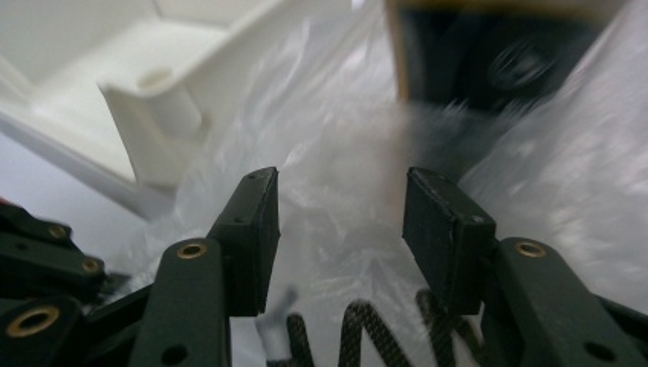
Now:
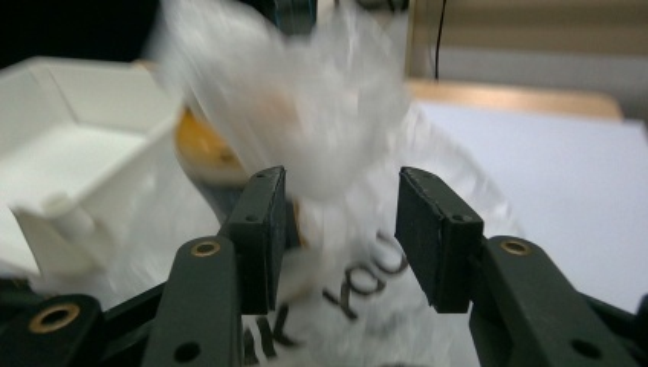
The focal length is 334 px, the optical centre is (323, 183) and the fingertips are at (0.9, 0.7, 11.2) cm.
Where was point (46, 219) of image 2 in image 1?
[143, 99]
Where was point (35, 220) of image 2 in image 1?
[129, 104]
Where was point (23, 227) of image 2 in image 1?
[114, 113]
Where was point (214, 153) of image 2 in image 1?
out of view
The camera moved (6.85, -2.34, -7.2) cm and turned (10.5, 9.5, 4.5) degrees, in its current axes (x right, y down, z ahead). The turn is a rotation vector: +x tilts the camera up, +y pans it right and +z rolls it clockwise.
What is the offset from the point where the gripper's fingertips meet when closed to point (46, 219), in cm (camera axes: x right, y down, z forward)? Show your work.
Match in image 1: (143, 99)
Lens distortion: small
With the camera's turn undone = (143, 99) rotated by (-10.5, -9.5, -4.5) degrees = (66, 174)
Disparity in y = 174 − 219 = -45 px
Pixels from centre = 174 − 183 = -9 px
Depth = (focal length × move down − pixels from centre × move ahead) / disparity = (334 × (-2.34) − (-9) × (-7.2)) / (-45) = (-781.56 − 64.8) / (-45) = -846.36 / (-45) = 18.8 cm
Right of the camera ≈ -15.8 cm
Down from the camera ≈ 2.1 cm
Offset = (right, down, depth) − fingertips = (-15.8, 2.1, 18.8) − (0.9, 0.7, 11.2) = (-16.7, 1.4, 7.6) cm
Would closing now pinch that exact spot? no
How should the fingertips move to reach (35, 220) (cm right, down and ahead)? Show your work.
Match in image 1: (129, 104)
Lens distortion: small
With the camera's turn undone = (129, 104) rotated by (-10.5, -9.5, -4.5) degrees = (48, 180)
Disparity in y = 180 − 220 = -40 px
Pixels from centre = 180 − 183 = -3 px
Depth = (focal length × move down − pixels from centre × move ahead) / disparity = (334 × (-2.34) − (-3) × (-7.2)) / (-40) = (-781.56 − 21.6) / (-40) = -803.16 / (-40) = 20.1 cm
Right of the camera ≈ -17.5 cm
Down from the camera ≈ 2.3 cm
Offset = (right, down, depth) − fingertips = (-17.5, 2.3, 20.1) − (0.9, 0.7, 11.2) = (-18.4, 1.6, 8.9) cm
Would closing now pinch that exact spot? no
